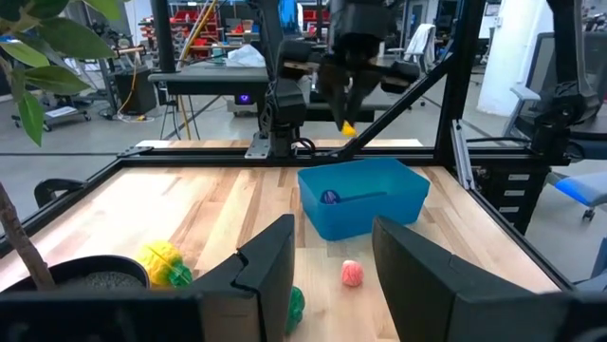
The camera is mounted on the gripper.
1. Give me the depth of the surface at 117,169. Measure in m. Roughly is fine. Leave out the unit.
0.82
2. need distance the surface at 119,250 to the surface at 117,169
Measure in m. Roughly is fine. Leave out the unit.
0.39
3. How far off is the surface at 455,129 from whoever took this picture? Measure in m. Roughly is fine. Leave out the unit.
0.77
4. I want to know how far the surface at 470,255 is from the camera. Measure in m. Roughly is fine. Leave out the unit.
0.53
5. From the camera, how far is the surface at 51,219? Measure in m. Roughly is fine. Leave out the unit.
0.59
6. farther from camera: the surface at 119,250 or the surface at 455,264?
surface at 119,250
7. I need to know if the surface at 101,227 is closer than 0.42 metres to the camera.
no
